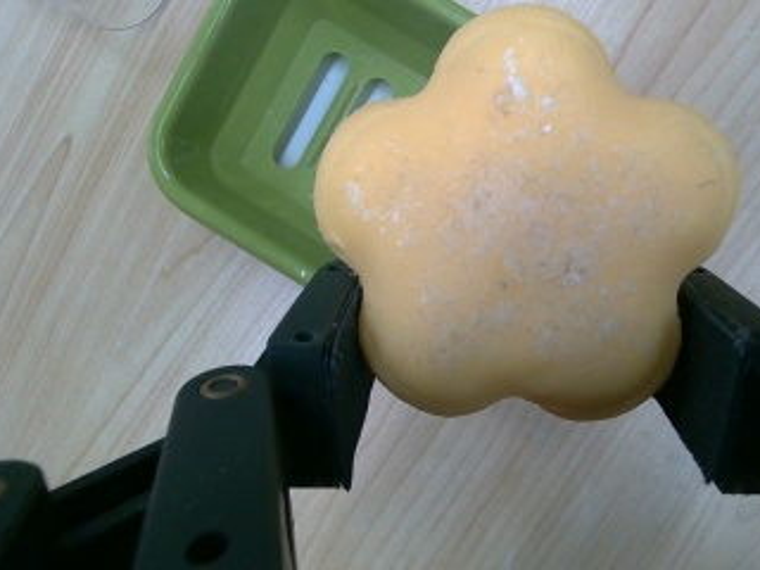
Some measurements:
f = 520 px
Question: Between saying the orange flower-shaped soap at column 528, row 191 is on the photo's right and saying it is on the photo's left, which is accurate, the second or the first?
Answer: the first

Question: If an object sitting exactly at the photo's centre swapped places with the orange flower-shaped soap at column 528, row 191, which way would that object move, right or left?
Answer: right

